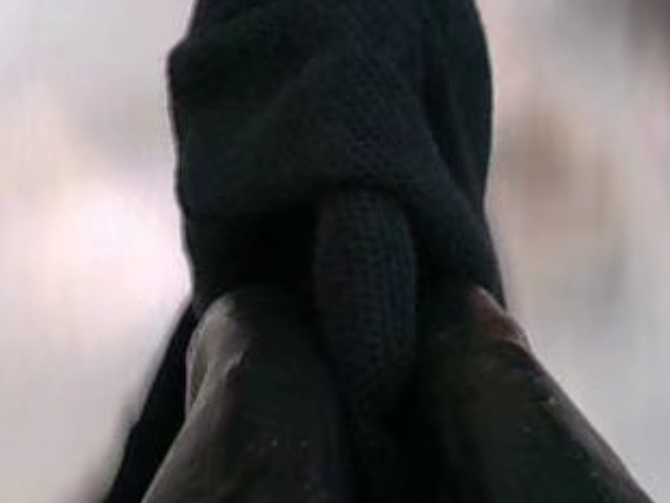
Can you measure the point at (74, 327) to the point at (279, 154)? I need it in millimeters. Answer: around 643 mm
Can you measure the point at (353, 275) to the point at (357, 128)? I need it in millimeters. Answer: around 16 mm
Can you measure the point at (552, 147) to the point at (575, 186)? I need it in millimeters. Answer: around 42 mm
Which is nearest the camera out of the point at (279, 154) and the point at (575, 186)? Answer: the point at (279, 154)
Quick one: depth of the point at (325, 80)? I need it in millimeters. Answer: around 86 mm
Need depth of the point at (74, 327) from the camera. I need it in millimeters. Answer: around 688 mm
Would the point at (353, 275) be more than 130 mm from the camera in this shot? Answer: no
